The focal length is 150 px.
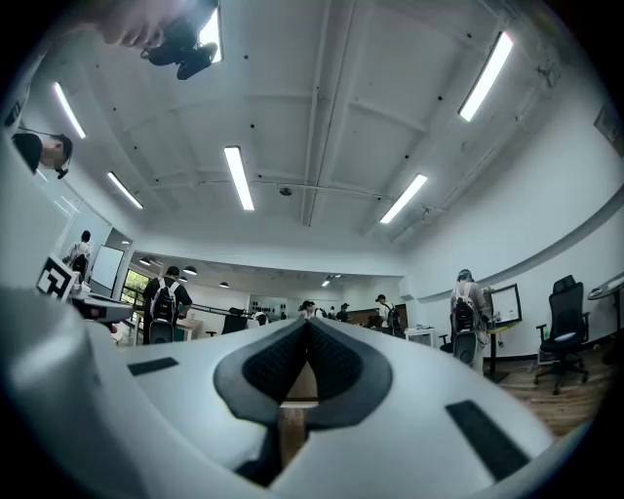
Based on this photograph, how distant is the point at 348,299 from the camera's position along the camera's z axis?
5913 mm

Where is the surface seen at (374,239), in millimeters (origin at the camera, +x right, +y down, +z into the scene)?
(1844, -212, 3981)

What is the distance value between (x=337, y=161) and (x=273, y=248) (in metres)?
2.394

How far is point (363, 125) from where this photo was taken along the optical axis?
171.8 cm

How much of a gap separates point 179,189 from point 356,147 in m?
4.265

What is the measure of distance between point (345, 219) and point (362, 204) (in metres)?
0.674

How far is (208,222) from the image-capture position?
11.818 ft

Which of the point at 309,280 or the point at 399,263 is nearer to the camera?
the point at 399,263

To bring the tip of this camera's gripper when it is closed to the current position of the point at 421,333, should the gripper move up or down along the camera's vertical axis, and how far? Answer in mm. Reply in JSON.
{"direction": "down", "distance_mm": 1720}

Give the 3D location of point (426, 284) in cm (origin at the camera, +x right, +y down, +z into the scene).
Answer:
(282.9, 91.2, 296.6)

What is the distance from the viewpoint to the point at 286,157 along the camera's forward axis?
2329mm

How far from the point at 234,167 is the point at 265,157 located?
0.866 m

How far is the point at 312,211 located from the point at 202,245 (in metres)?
2.987

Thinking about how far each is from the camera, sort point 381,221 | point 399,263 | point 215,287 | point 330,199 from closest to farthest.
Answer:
point 381,221 → point 330,199 → point 399,263 → point 215,287

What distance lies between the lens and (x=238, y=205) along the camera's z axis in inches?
140.46

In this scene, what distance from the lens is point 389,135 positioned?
1781 mm

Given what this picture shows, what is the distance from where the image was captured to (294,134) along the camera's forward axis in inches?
77.24

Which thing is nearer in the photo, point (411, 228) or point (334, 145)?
point (334, 145)

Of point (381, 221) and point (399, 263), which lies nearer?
point (381, 221)

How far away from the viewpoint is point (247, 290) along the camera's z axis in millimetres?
5668

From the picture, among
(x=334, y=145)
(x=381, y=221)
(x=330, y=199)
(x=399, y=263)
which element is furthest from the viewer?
(x=399, y=263)

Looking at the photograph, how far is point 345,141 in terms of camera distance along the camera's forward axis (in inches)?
78.37

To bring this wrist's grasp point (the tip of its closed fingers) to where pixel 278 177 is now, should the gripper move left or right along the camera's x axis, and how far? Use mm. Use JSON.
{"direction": "left", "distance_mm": 630}

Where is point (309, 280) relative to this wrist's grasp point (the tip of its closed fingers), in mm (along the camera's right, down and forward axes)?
(-23, 1379, 6046)

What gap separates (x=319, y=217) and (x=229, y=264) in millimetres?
2528

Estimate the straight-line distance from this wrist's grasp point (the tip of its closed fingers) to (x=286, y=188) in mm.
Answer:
2215

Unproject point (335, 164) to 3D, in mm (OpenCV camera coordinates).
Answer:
(453, -1460, 2375)
